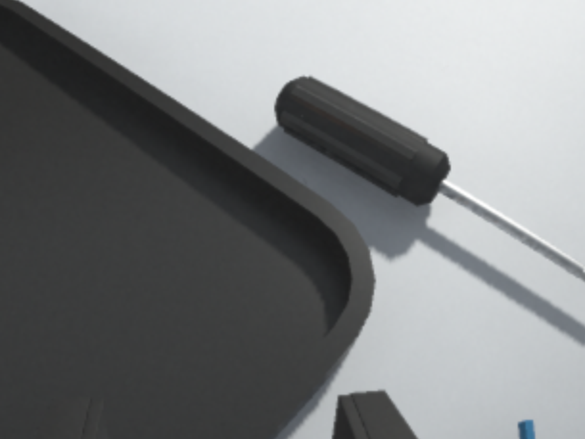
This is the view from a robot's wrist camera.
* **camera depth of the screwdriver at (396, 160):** 16.9 cm
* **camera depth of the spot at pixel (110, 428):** 13.2 cm
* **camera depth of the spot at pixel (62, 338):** 14.4 cm
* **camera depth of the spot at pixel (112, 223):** 16.5 cm
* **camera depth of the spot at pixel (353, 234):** 15.9 cm
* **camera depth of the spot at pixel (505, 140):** 20.0 cm
